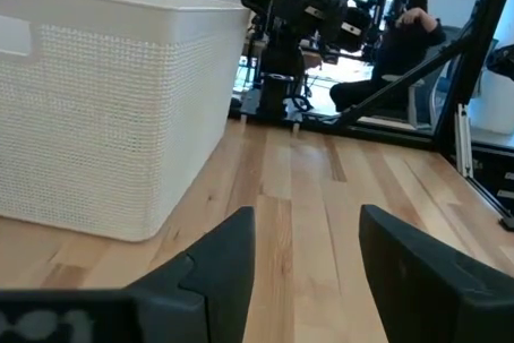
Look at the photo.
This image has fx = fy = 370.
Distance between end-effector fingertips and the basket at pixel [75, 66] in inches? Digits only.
9.9
